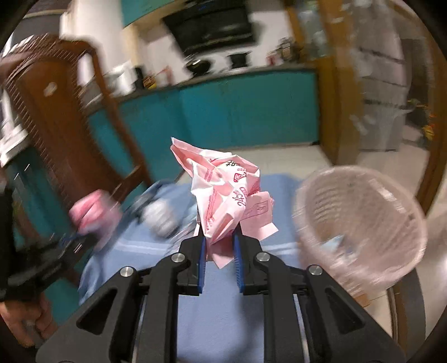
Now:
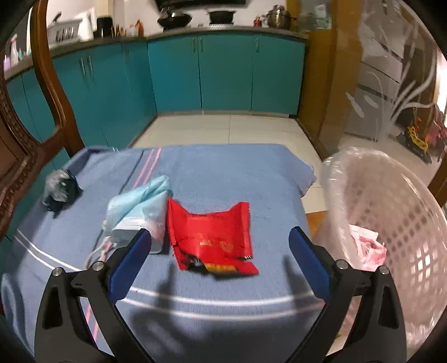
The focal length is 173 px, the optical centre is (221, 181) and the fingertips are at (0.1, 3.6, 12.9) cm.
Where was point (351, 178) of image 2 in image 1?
[317, 196]
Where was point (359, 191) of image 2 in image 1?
[332, 204]
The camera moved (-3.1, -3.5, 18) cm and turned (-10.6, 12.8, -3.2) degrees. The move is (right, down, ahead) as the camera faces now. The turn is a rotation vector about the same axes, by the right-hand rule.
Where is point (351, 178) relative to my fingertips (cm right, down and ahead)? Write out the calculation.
Same point in image 1: (317, 196)
Lens distortion: too large to triangulate
Depth by eye ≈ 17.3 cm
Right of the camera ≈ 16.6 cm
Down from the camera ≈ -0.4 cm
From the fingertips = (right, down, depth) - fingertips = (16.6, -0.4, 17.3) - (0.1, 3.6, 12.9) = (16.5, -4.0, 4.4) cm
Is that point where the fingertips would close? no
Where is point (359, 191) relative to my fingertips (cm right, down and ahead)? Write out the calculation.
Same point in image 1: (332, 204)
Lens distortion: too large to triangulate
Depth by eye ≈ 20.9 cm
Right of the camera ≈ 22.2 cm
Down from the camera ≈ 1.6 cm
From the fingertips = (right, down, depth) - fingertips = (22.2, 1.6, 20.9) - (0.1, 3.6, 12.9) = (22.1, -2.0, 8.0) cm
Is that point where the fingertips would close? no
